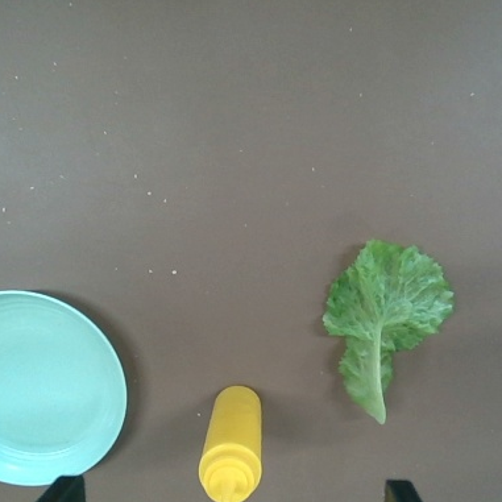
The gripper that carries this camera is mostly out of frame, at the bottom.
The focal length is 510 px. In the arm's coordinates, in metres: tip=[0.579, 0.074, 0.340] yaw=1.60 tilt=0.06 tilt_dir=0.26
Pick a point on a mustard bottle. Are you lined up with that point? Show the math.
Mustard bottle: at (231, 461)
Spot straight below the gripper: (254, 307)
Error right in the image: about -0.017 m
Error up in the image: about -0.087 m
Image right, in the arm's axes = (cos(yaw), sin(yaw)) = (cos(1.60), sin(1.60)) = (-0.029, 1.000)
Image up, in the arm's axes = (-sin(yaw), cos(yaw)) = (-1.000, -0.029)
Move = error right * image right + error up * image up = -0.017 * (-0.029, 1.000) + (-0.087) * (-1.000, -0.029) = (0.087, -0.014) m
Target = tip + move = (0.579, 0.074) + (0.087, -0.014) = (0.666, 0.060) m
Length of the move = sqrt(0.087^2 + (-0.014)^2) = 0.088 m
Lined up (within 0.02 m)? 0.088 >= 0.02, so no
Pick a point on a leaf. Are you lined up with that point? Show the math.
Leaf: at (389, 302)
Spot straight below the gripper: (254, 307)
Error right in the image: about 0.127 m
Error up in the image: about 0.006 m
Image right, in the arm's axes = (cos(yaw), sin(yaw)) = (cos(1.60), sin(1.60)) = (-0.029, 1.000)
Image up, in the arm's axes = (-sin(yaw), cos(yaw)) = (-1.000, -0.029)
Move = error right * image right + error up * image up = 0.127 * (-0.029, 1.000) + 0.006 * (-1.000, -0.029) = (-0.010, 0.127) m
Target = tip + move = (0.579, 0.074) + (-0.010, 0.127) = (0.569, 0.201) m
Length of the move = sqrt((-0.010)^2 + 0.127^2) = 0.127 m
Lined up (within 0.02 m)? 0.127 >= 0.02, so no
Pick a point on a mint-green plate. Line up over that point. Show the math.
Mint-green plate: at (23, 385)
Spot straight below the gripper: (254, 307)
Error right in the image: about -0.232 m
Error up in the image: about -0.074 m
Image right, in the arm's axes = (cos(yaw), sin(yaw)) = (cos(1.60), sin(1.60)) = (-0.029, 1.000)
Image up, in the arm's axes = (-sin(yaw), cos(yaw)) = (-1.000, -0.029)
Move = error right * image right + error up * image up = -0.232 * (-0.029, 1.000) + (-0.074) * (-1.000, -0.029) = (0.081, -0.230) m
Target = tip + move = (0.579, 0.074) + (0.081, -0.230) = (0.660, -0.156) m
Length of the move = sqrt(0.081^2 + (-0.230)^2) = 0.244 m
Lined up to begin with (within 0.02 m)? 0.244 >= 0.02, so no
